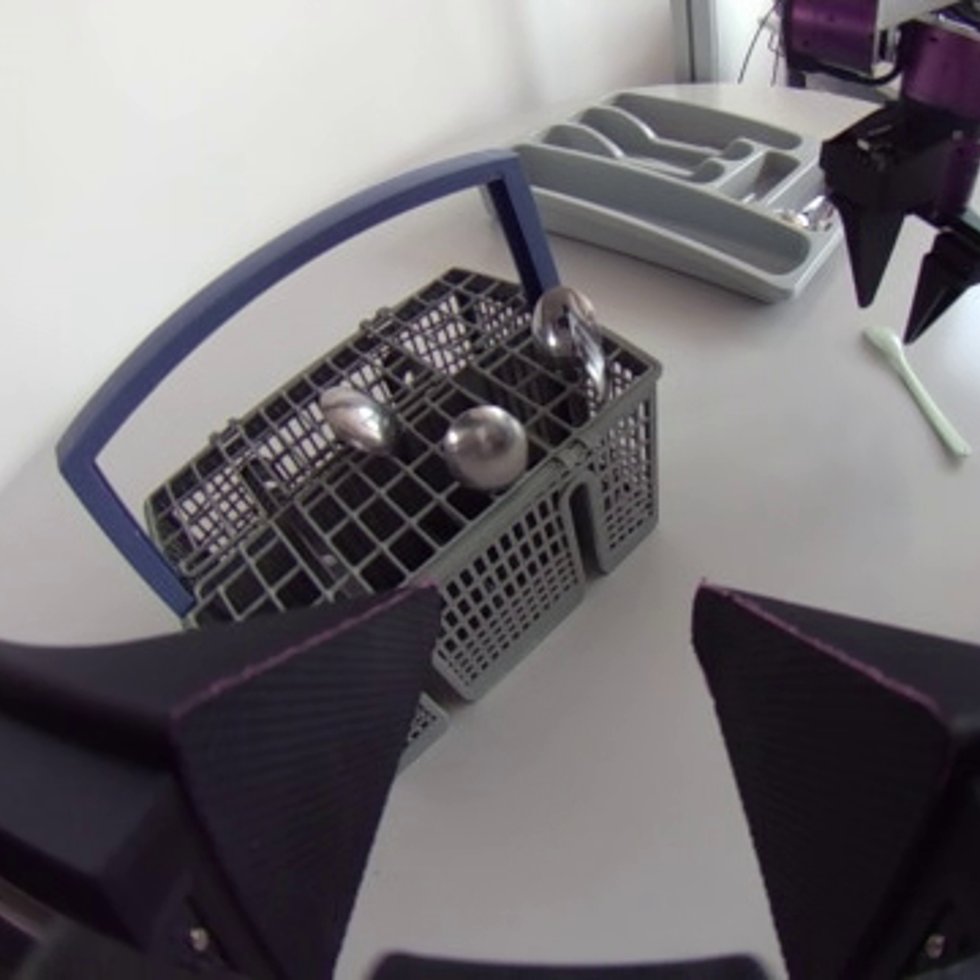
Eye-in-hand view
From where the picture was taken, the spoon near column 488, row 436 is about 20.3 centimetres away.
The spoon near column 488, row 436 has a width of 2.8 centimetres.
